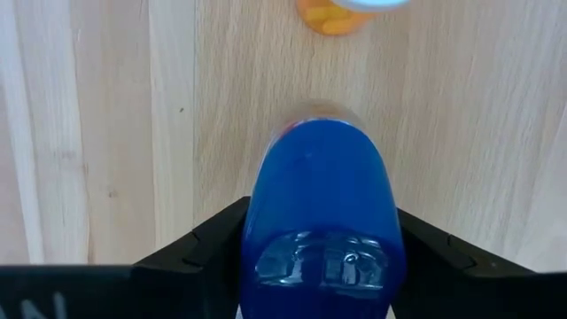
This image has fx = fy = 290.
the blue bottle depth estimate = 6.6 centimeters
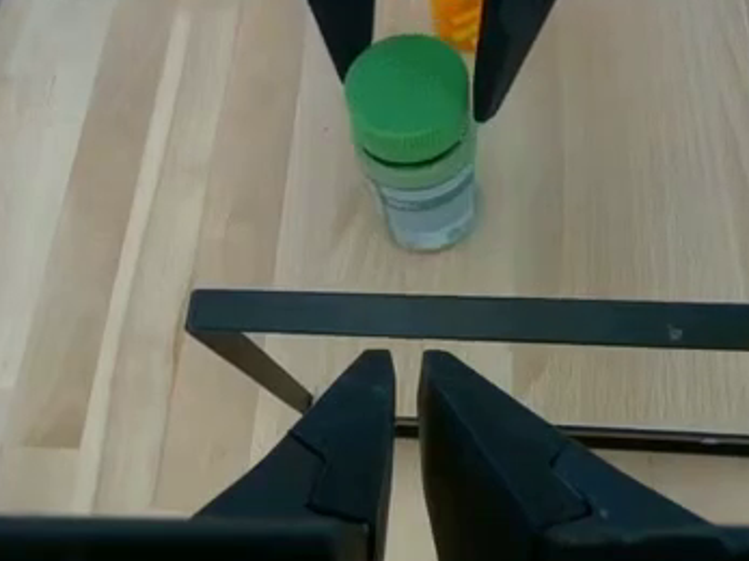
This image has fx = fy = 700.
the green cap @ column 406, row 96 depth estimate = 24.1 centimeters
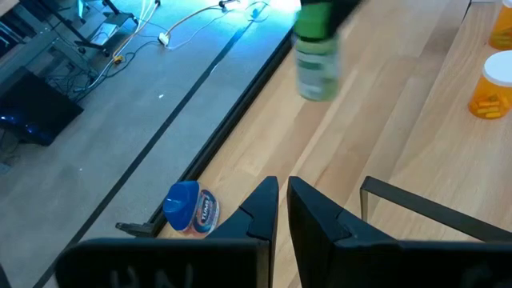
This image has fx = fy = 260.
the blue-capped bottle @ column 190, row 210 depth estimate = 34.2 centimeters
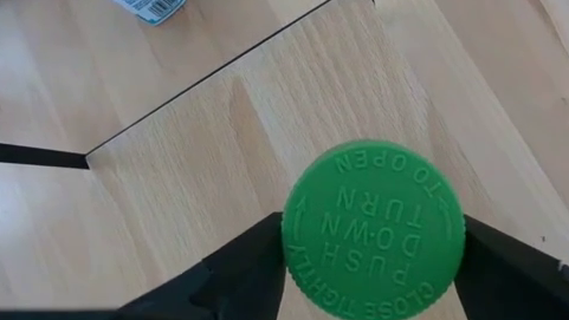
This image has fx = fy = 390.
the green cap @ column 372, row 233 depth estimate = 9.0 centimeters
